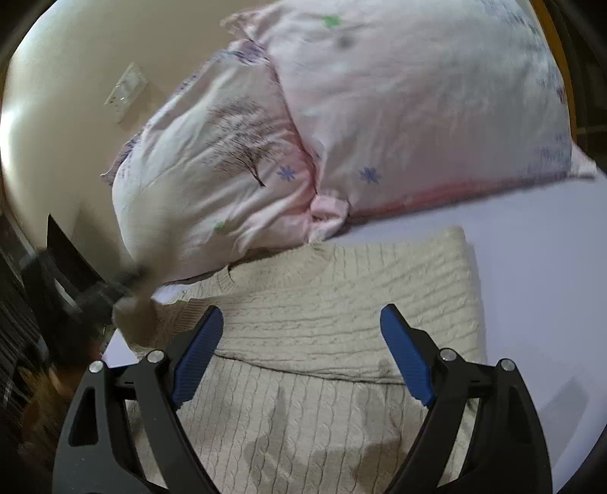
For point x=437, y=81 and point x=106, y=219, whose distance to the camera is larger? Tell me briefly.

Of point x=437, y=81 and point x=106, y=219, the more remote from the camera is point x=106, y=219.

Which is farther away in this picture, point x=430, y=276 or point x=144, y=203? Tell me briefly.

Of point x=430, y=276 and point x=144, y=203, the one sitting further away is point x=144, y=203.

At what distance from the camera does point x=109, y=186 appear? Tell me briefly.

The estimated depth of point x=109, y=186 from the camera is 0.545 m.

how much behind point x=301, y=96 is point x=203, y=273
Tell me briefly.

The distance from the camera to point x=203, y=273 exceeds that to point x=301, y=96 by 0.175 m.

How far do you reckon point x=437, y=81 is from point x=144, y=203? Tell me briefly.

The segment joining point x=437, y=81 and point x=144, y=203 has a length of 0.478 m.

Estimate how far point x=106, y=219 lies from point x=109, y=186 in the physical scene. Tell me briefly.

A straight line from point x=109, y=186 to point x=106, y=219 would be 0.199 m long.

